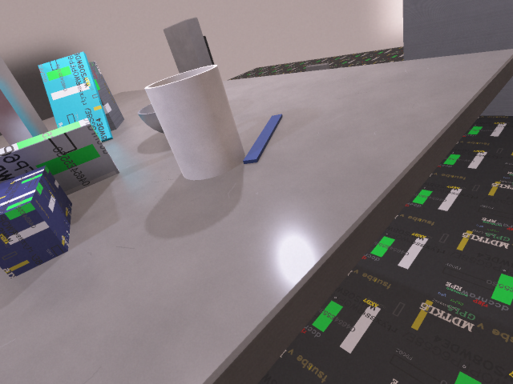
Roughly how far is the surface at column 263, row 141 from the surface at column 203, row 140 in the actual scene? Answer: 7.9 centimetres.
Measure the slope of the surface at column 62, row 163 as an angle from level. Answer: 55°.
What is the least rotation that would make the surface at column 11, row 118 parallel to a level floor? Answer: 90°.
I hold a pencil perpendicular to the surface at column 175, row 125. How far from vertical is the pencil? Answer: 90°.
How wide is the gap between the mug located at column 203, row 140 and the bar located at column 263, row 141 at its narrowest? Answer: 0.4 centimetres.
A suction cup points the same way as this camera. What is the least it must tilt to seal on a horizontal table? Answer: 61°.
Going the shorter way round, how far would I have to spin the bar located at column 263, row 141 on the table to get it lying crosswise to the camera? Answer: 75°.
